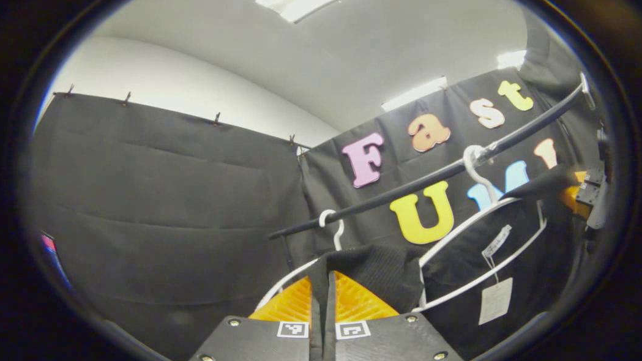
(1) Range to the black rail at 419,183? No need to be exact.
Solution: 27 centimetres
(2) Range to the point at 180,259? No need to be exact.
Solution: 55 centimetres
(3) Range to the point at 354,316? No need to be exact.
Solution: 7 centimetres
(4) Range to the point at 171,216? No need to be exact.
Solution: 60 centimetres
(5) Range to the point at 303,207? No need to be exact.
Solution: 120 centimetres
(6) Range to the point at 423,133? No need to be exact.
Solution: 96 centimetres
